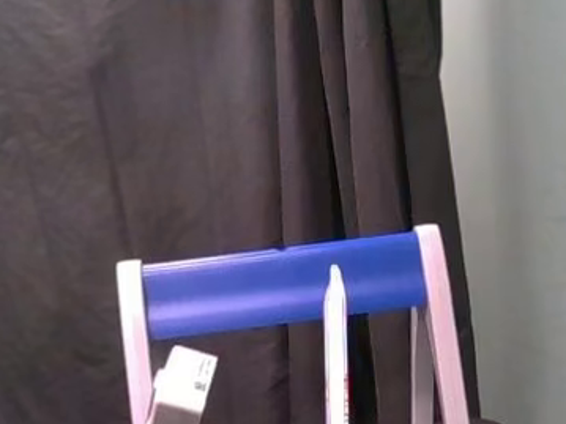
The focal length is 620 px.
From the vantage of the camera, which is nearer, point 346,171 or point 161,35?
point 346,171

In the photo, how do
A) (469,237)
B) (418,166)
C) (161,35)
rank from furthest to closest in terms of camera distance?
1. (469,237)
2. (161,35)
3. (418,166)

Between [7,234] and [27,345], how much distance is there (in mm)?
234

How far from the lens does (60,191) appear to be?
1.262m

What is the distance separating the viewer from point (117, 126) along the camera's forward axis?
125.3 centimetres

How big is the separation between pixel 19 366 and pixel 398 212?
0.866 meters

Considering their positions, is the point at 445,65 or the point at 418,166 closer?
the point at 418,166

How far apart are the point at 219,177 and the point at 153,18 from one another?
0.327m

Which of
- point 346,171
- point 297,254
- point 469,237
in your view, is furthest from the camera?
point 469,237

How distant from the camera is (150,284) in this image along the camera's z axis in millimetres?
556

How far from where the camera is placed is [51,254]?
4.155ft

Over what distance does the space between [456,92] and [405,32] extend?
46.3 cm

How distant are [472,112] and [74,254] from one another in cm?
85.5

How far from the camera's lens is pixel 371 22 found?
91.7 cm

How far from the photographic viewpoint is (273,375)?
114.0cm

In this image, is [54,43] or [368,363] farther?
[54,43]

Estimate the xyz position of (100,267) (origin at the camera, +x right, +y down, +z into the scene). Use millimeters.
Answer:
(-369, 113, 1261)

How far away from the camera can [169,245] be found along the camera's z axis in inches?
49.60

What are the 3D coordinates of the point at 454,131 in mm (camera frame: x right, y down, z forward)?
(374, -172, 1367)

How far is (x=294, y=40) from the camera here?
1064 millimetres

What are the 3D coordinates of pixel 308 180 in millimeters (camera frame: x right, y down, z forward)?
(43, -51, 1069)

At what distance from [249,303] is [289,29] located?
2.086 feet

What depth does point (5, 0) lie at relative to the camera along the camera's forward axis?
1.269 meters
